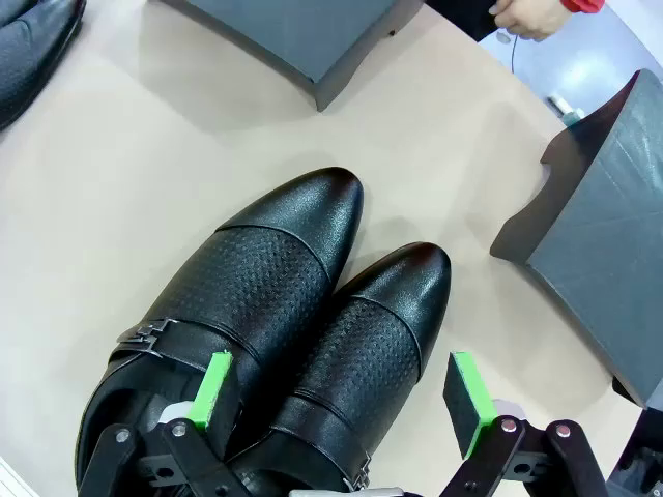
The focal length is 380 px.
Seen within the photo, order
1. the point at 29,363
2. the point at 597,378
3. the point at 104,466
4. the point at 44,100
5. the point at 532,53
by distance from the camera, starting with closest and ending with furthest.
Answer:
1. the point at 104,466
2. the point at 29,363
3. the point at 44,100
4. the point at 597,378
5. the point at 532,53

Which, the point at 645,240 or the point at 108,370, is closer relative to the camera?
the point at 108,370

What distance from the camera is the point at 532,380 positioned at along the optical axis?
28.0 cm

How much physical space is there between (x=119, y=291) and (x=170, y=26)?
9.29 inches

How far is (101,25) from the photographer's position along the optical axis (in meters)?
0.26

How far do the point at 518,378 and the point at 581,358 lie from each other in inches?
3.16

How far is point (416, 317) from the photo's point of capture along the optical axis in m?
0.23

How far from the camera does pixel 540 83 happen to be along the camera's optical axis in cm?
144.5

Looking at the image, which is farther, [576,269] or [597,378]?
[597,378]

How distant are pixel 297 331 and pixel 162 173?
160mm

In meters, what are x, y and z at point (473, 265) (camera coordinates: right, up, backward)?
(0.113, -0.008, -0.284)

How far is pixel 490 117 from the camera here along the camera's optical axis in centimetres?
30.6

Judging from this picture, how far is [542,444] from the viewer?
0.10 metres

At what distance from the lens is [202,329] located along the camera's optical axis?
177mm

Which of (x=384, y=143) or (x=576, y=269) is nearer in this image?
(x=576, y=269)

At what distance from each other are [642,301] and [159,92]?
0.43 metres

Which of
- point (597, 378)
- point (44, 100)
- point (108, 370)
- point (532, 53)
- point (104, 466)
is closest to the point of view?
point (104, 466)

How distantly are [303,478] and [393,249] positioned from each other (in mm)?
176

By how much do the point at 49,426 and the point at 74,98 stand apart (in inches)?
10.88

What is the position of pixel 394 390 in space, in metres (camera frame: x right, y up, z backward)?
(0.036, -0.079, -0.208)

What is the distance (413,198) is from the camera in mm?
283

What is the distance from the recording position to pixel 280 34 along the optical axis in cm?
21.2

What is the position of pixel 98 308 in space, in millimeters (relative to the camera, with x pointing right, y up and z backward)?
(-172, -38, -237)
